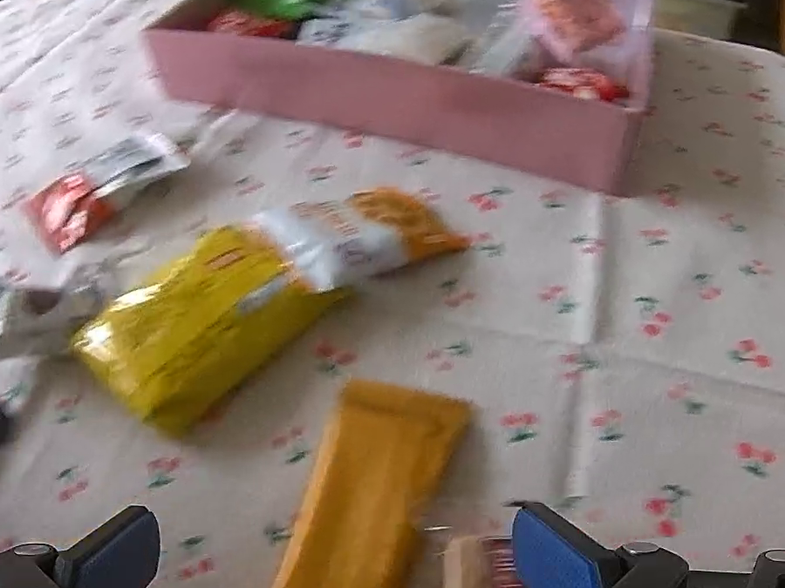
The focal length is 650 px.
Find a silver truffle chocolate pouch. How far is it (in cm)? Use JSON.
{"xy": [20, 319], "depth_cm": 22.2}
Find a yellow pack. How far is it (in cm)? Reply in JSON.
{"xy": [195, 331], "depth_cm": 21.3}
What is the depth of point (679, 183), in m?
0.266
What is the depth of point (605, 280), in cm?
23.5
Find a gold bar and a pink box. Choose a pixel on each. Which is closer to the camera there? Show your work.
Gold bar: pixel (360, 541), depth ≈ 17.3 cm
Pink box: pixel (422, 92), depth ≈ 26.9 cm
Depths: 17.3 < 26.9
Closer to the camera: gold bar
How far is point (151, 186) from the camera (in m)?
0.292
